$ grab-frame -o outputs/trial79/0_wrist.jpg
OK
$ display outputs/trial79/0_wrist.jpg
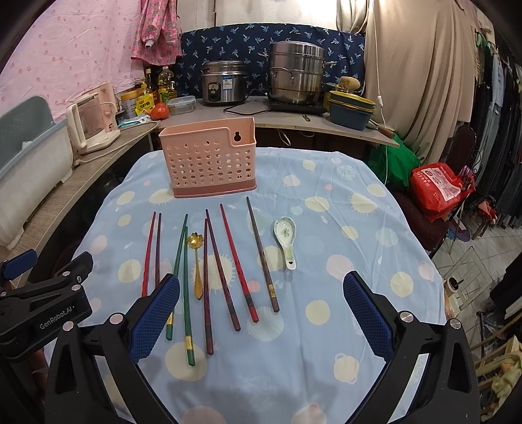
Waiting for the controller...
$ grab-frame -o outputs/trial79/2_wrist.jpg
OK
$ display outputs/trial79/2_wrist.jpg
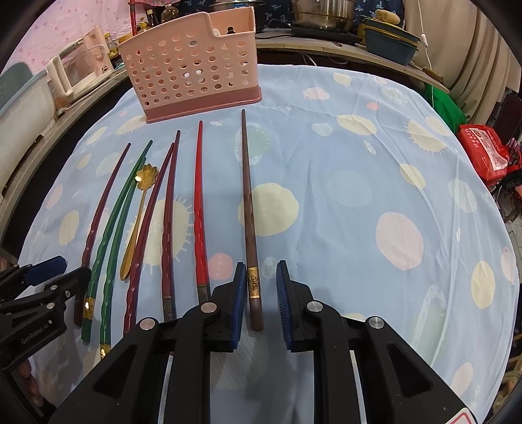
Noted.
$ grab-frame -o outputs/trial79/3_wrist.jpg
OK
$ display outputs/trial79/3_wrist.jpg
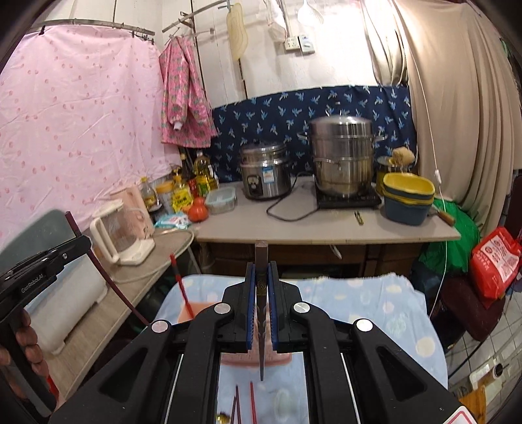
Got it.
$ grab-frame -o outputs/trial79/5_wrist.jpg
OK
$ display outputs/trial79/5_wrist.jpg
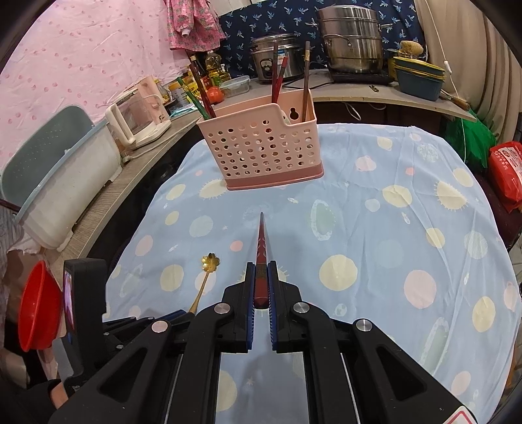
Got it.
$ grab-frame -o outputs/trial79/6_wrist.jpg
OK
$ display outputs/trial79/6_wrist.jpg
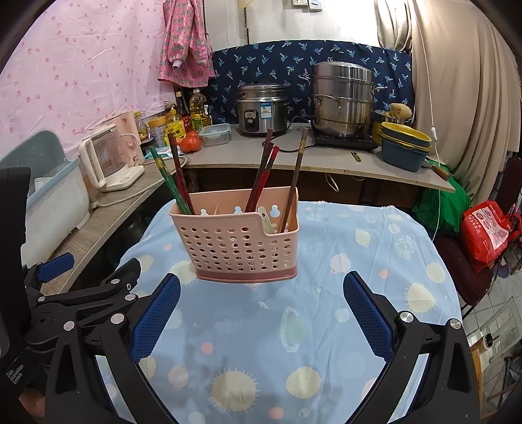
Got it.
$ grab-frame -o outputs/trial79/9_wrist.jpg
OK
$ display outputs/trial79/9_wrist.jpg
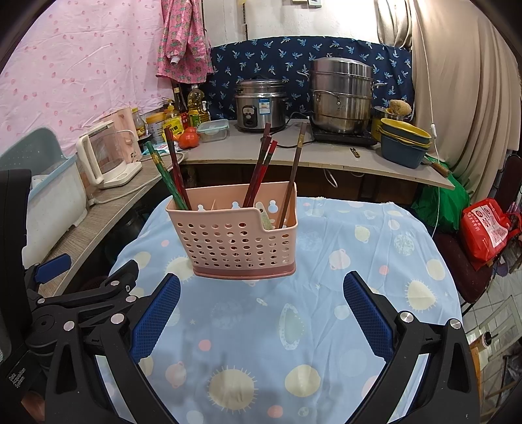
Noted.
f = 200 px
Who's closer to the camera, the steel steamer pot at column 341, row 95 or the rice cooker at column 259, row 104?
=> The steel steamer pot
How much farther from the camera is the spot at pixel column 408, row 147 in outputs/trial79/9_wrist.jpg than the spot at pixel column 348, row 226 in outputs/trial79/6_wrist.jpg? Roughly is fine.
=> 6 in
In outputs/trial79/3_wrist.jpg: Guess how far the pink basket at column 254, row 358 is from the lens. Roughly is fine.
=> 13 in
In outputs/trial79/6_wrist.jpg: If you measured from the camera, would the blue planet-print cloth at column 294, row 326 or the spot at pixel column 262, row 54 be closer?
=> The blue planet-print cloth at column 294, row 326
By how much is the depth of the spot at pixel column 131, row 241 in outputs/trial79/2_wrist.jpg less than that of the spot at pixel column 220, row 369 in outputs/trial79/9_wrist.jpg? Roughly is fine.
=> 3 in
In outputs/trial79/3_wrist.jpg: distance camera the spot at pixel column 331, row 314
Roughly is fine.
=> 16 in
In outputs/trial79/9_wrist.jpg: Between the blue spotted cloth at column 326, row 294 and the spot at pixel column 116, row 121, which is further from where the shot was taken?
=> The spot at pixel column 116, row 121
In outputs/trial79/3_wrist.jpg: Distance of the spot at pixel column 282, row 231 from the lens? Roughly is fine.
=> 29 in
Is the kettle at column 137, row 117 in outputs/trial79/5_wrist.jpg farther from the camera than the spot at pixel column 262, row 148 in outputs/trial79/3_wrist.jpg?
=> No
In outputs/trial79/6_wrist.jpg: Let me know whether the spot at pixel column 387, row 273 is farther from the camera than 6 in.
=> Yes
